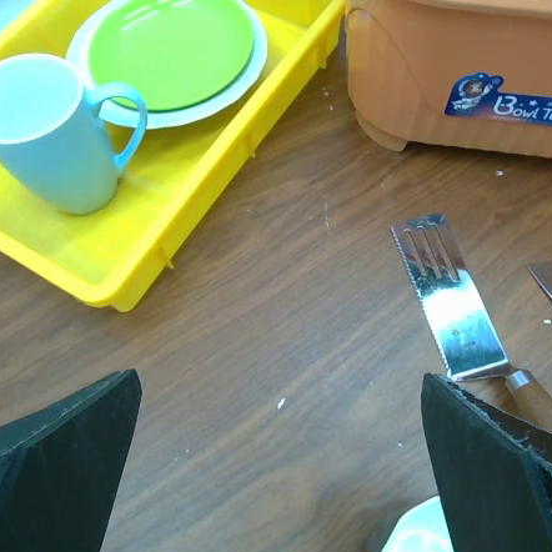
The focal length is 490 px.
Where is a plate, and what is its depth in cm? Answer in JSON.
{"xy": [179, 50], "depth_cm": 43.6}
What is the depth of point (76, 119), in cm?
33.3
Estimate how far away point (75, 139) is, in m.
0.340
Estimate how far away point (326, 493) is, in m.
0.329
